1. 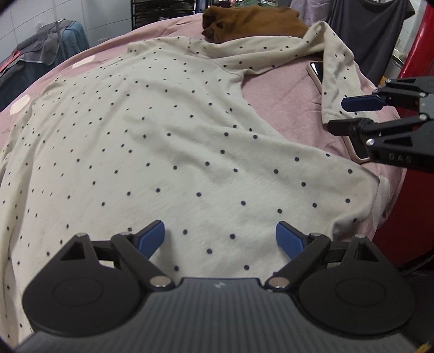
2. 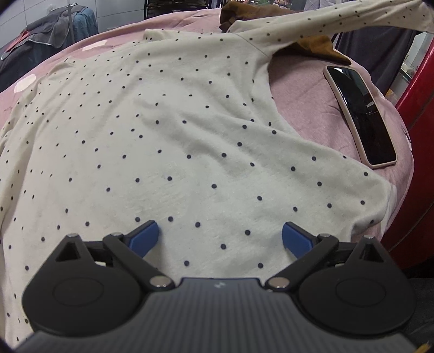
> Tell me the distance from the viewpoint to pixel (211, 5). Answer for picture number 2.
798 mm.
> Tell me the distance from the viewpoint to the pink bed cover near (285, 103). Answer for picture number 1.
241 mm.
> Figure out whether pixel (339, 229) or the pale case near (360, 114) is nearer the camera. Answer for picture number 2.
Pixel (339, 229).
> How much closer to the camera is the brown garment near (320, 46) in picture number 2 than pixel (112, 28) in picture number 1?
736 mm.
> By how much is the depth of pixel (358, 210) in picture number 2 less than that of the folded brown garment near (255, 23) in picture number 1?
134 mm.
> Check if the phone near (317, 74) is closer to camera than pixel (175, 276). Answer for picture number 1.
No.
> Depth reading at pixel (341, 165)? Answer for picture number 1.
165 mm.
